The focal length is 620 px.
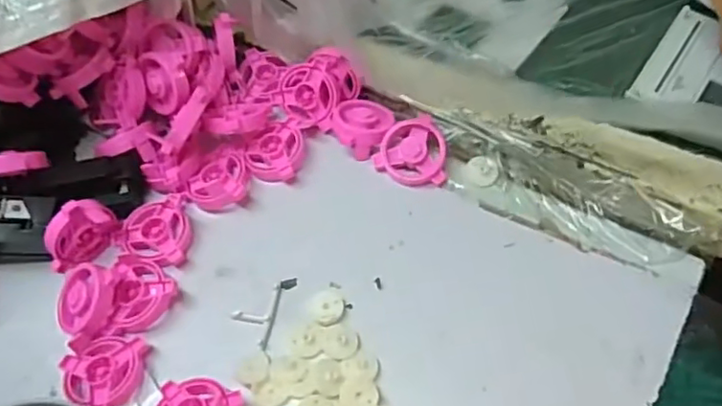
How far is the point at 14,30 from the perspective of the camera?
0.391m

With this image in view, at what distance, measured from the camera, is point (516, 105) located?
47.0 cm

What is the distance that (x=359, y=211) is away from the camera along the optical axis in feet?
1.499

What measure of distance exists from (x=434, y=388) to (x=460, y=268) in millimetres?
84

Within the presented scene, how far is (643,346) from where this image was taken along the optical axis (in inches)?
15.15

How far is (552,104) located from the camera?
465 millimetres

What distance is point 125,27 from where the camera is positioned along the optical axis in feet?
1.594

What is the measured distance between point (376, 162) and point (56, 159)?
25.7 centimetres

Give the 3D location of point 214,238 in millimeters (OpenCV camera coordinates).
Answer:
(-108, 26, 456)

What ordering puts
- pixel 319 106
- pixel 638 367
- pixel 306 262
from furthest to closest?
pixel 319 106, pixel 306 262, pixel 638 367

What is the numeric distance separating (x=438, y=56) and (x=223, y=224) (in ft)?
0.703

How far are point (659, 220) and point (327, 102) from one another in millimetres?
252

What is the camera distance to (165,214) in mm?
453

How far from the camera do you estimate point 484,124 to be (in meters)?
0.467

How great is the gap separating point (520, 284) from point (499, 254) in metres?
0.026

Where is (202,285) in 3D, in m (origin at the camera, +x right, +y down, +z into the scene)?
(-0.112, 0.059, 0.440)

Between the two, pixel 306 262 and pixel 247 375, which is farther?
pixel 306 262

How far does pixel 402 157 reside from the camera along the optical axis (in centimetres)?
46.3

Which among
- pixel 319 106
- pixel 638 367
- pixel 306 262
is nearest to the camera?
pixel 638 367

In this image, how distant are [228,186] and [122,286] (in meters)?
0.101

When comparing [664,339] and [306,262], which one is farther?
[306,262]

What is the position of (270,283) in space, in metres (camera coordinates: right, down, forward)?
(-0.063, 0.056, 0.431)

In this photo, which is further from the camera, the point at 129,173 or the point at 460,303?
the point at 129,173
